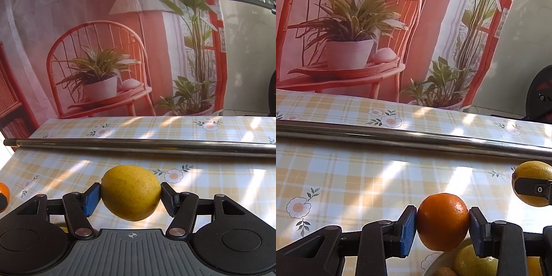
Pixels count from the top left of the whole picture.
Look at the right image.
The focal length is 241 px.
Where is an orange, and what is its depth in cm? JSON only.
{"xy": [442, 219], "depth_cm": 13.4}
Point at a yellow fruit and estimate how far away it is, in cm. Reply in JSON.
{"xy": [471, 262], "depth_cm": 21.9}
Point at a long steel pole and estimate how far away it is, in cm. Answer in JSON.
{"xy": [381, 138], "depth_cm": 35.6}
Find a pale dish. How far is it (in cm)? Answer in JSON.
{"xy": [447, 261], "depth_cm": 22.9}
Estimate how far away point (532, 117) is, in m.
1.453
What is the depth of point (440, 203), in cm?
14.0
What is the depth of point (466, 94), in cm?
109.3
